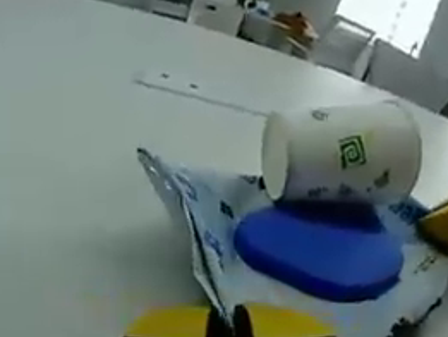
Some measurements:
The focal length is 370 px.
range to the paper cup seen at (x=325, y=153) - 19.3cm
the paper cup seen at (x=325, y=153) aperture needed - 5.5cm
